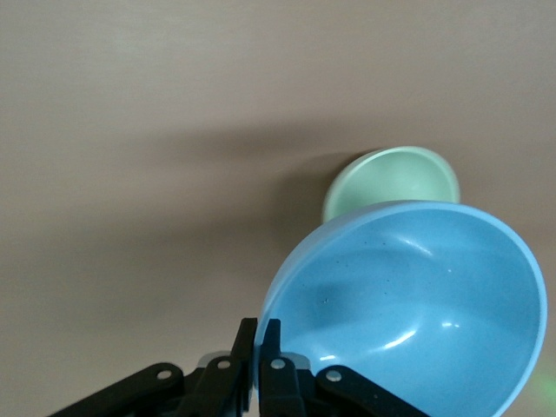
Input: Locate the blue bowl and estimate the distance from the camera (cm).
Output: 408,314, 19 centimeters
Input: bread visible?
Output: nope
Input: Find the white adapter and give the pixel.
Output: no white adapter visible
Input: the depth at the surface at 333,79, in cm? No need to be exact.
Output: 32 centimeters
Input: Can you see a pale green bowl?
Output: yep
